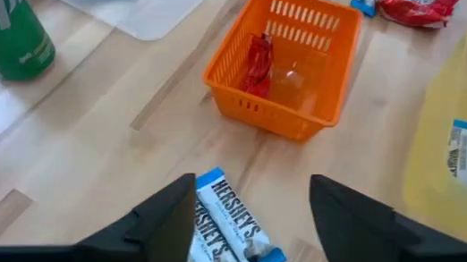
Input: How much up-down offset separates the red wrapper seen at column 417, row 7 from the TCP's approach line in the tool frame?
Output: Up: 3.3 inches.
Input: How far must the fingertips go to be at the orange basket seen at column 311, row 25?
Output: 10.4 inches.
Input: How far must the end effector move forward until its tips are level with the red wrapper seen at column 417, row 7?
Output: 11.7 inches.
